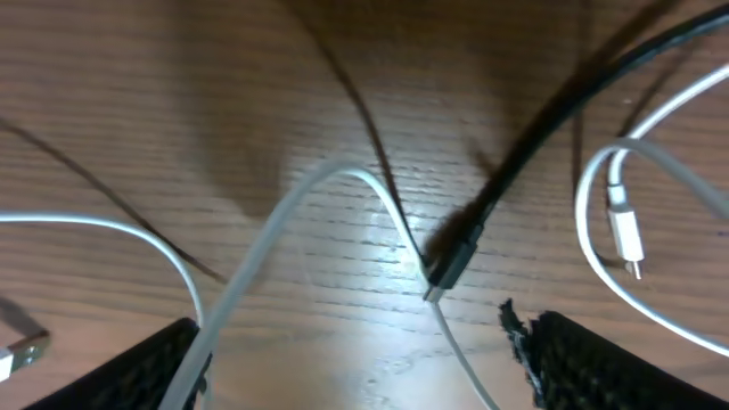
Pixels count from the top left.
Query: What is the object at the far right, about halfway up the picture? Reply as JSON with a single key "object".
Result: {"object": "white cable with a small connector"}
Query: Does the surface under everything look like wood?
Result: Yes, it has a brown wood-grain look.
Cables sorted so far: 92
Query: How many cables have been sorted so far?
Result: 92 cables
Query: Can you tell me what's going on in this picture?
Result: A close view from above shows black and white cables lying over a brown wood-grain surface, with dark gripper fingers reaching in at the bottom.
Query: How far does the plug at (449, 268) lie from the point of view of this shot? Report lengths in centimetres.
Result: 13
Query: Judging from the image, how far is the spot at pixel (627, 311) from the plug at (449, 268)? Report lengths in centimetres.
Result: 8
